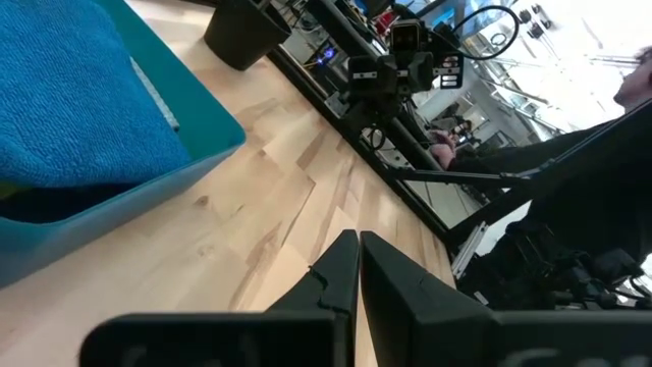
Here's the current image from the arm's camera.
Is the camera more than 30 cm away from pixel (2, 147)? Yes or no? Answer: no
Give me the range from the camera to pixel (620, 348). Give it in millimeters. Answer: 35 mm
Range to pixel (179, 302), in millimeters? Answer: 184 mm
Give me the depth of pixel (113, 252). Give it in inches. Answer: 7 in
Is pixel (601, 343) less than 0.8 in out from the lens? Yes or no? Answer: no
